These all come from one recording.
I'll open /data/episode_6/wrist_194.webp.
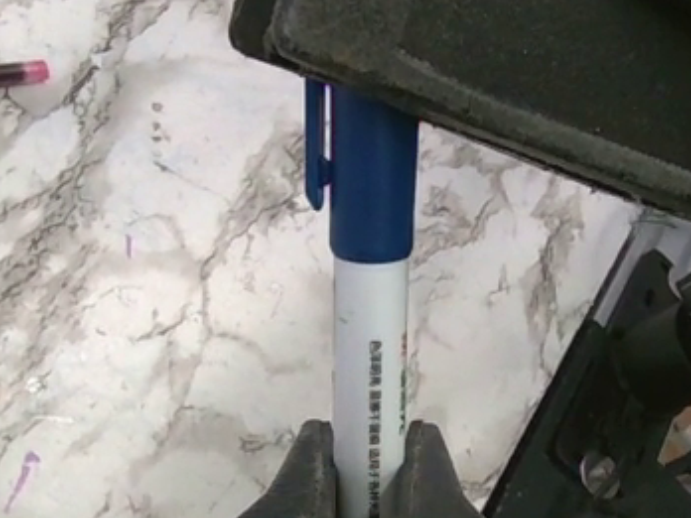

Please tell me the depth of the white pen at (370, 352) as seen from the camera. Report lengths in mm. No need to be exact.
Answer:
From the lens, the white pen at (370, 352) is about 113 millimeters away.
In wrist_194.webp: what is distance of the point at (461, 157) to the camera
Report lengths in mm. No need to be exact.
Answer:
Relative to the camera, the point at (461, 157) sits at a depth of 562 millimeters.
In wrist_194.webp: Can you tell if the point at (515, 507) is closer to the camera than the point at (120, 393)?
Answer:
No
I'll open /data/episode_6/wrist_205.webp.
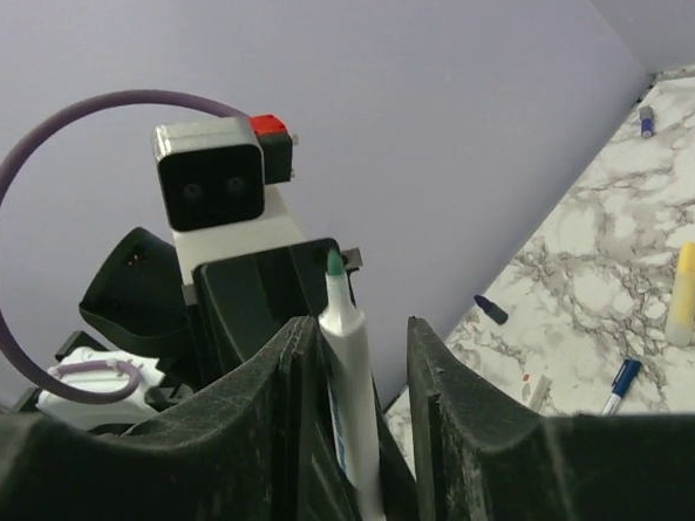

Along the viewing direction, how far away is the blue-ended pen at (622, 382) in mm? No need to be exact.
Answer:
The picture puts the blue-ended pen at (622, 382) at a depth of 488 millimeters.
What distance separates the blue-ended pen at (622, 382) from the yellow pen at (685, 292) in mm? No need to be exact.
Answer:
Measured in 3D, the distance from the blue-ended pen at (622, 382) to the yellow pen at (685, 292) is 109 millimeters.
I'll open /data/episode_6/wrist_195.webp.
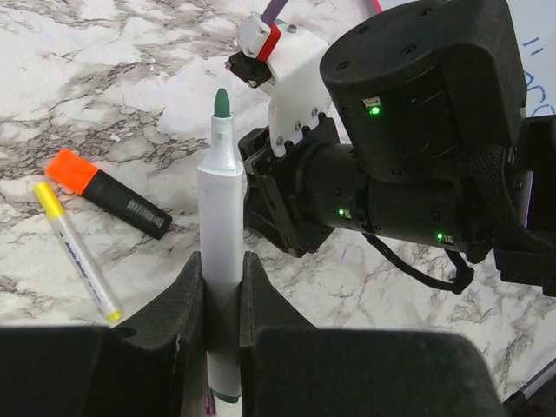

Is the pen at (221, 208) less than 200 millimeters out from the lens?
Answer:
Yes
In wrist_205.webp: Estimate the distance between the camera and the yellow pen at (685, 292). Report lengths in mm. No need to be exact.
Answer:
Judging by eye, the yellow pen at (685, 292) is 482 millimeters from the camera.
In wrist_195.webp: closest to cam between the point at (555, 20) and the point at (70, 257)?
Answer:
Looking at the point at (555, 20) and the point at (70, 257), the camera sits closer to the point at (70, 257).
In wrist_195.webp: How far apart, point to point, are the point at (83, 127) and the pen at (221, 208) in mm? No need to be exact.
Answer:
The straight-line distance between the point at (83, 127) and the pen at (221, 208) is 273 millimeters.
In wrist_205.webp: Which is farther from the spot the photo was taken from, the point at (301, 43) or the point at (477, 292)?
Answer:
Looking at the point at (301, 43) and the point at (477, 292), the one further back is the point at (477, 292).
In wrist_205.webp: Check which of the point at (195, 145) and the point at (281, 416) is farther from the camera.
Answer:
Between the point at (195, 145) and the point at (281, 416), the more distant from the lens is the point at (195, 145).
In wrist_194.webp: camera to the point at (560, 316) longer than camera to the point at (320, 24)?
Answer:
Yes
